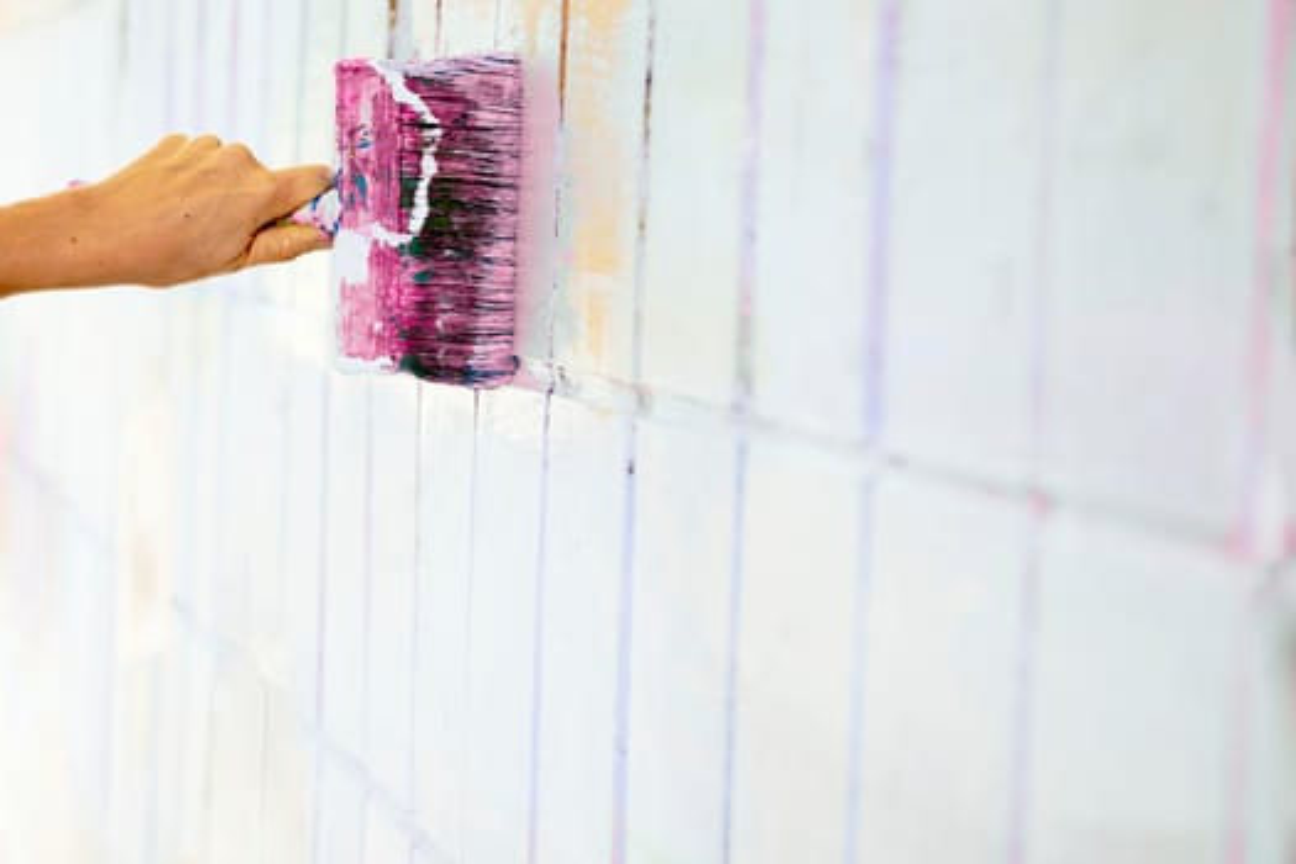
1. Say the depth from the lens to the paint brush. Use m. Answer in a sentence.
I'd estimate 1.36 meters.
